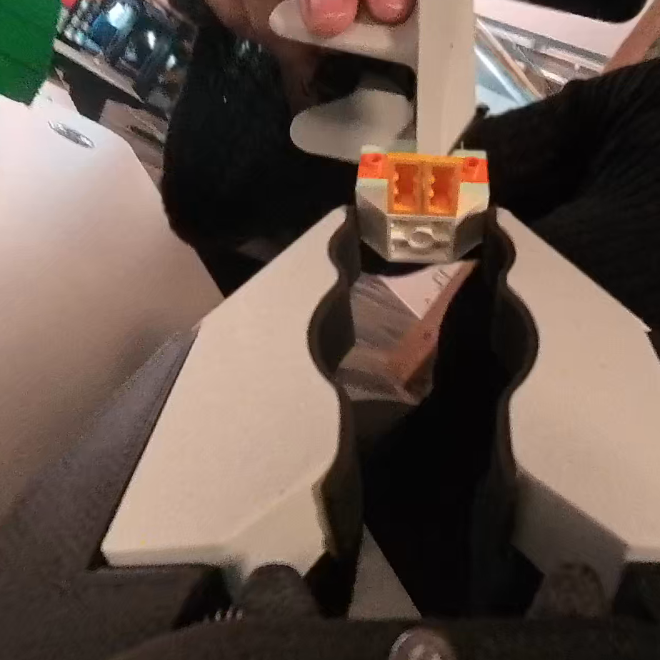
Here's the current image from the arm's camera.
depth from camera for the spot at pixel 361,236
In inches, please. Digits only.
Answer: 5.5
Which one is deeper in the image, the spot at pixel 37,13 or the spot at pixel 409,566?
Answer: spot at pixel 37,13
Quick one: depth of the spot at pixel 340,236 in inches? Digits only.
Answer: 4.7
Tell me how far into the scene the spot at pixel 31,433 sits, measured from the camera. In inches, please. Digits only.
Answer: 8.6
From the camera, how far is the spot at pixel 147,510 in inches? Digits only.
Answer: 2.9
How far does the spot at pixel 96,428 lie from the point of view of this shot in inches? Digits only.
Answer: 3.3
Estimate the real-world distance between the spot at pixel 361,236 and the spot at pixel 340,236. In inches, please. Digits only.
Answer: 0.8
